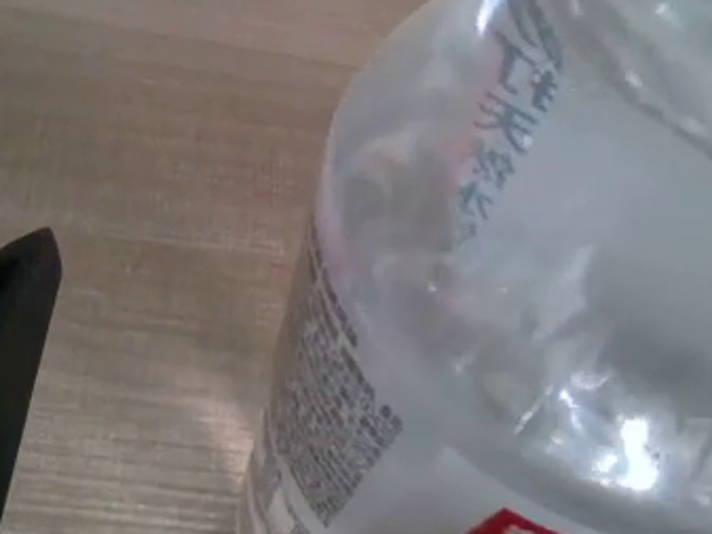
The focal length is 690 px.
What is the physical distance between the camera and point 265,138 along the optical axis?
25.6cm

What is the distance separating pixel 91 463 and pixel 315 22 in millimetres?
211

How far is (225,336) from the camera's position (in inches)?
8.12

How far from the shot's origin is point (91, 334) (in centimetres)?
19.3

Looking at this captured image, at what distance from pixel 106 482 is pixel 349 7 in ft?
0.766

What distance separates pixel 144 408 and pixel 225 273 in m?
0.053

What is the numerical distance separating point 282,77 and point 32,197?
0.370ft

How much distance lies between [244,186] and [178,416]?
89 mm

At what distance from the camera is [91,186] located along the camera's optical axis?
0.221m

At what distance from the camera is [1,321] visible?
0.087 meters

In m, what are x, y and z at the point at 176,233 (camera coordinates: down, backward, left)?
(-0.011, -0.221, 0.059)

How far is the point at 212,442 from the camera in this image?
0.187 m

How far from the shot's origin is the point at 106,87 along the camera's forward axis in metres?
0.247

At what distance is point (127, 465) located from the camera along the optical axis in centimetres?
17.6

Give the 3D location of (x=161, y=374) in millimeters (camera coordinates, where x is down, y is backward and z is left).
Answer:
(31, -193, 57)

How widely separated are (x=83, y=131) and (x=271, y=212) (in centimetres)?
7.2

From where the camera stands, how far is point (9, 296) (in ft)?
0.297

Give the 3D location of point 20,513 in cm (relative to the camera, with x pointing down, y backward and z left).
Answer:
(6.2, -16.1, 8.4)

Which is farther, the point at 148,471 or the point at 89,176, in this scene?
the point at 89,176

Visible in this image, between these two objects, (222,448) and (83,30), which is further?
(83,30)
